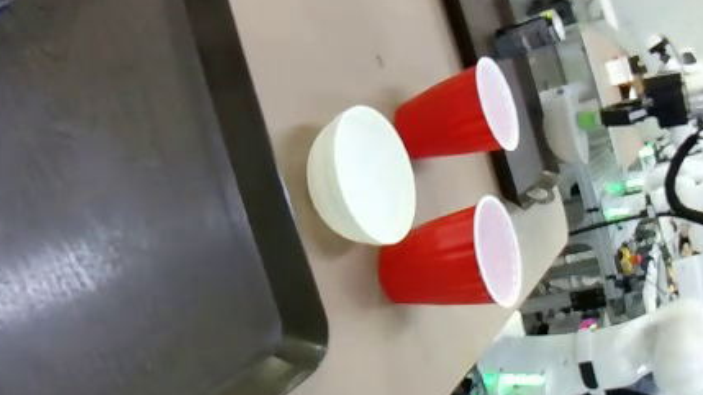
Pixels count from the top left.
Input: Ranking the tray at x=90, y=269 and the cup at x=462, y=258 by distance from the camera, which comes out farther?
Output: It would be the cup.
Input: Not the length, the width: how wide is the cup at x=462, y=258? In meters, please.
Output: Around 0.077m across.
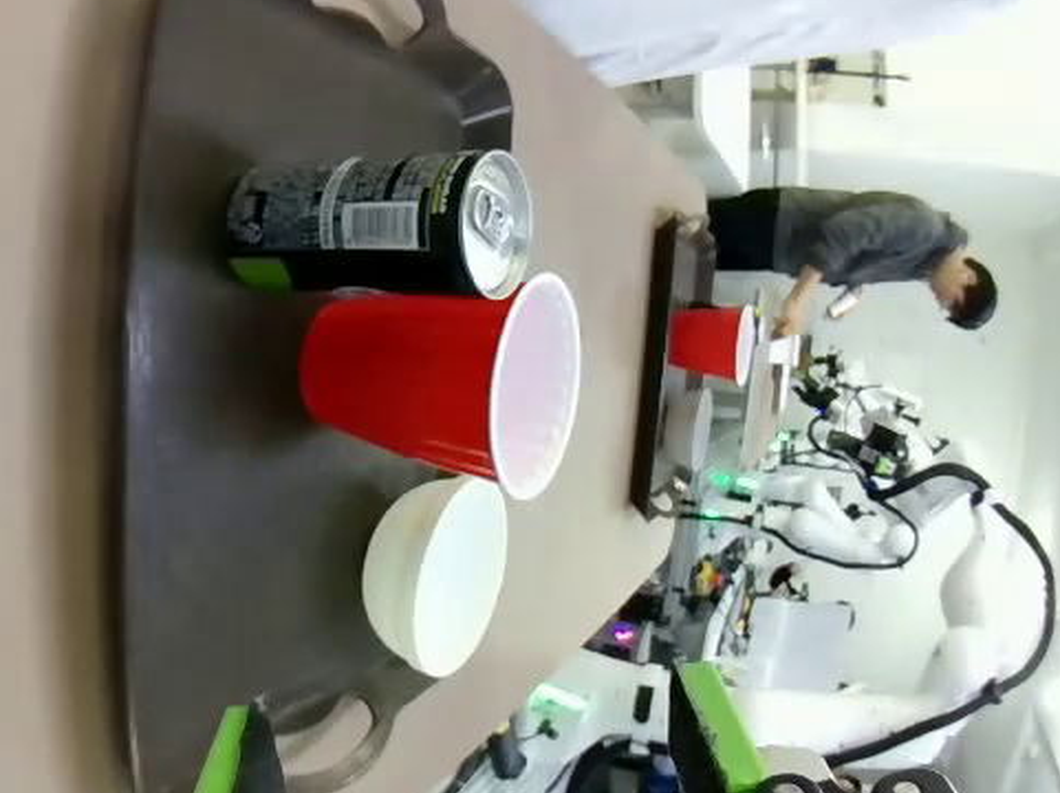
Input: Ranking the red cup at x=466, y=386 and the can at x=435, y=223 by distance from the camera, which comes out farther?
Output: It would be the red cup.
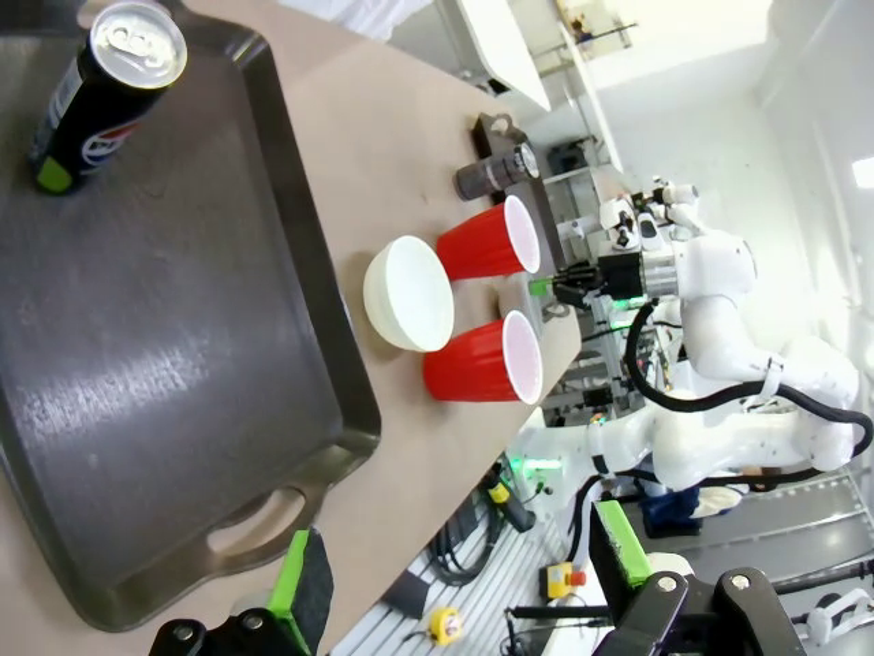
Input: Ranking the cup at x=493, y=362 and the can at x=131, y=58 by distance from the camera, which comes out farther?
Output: It would be the cup.
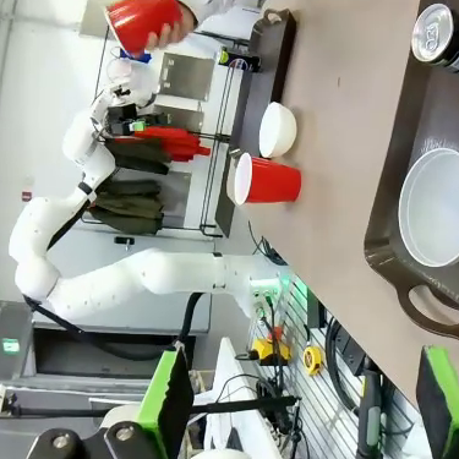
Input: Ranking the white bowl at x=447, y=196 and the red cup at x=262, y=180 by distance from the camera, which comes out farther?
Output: It would be the red cup.
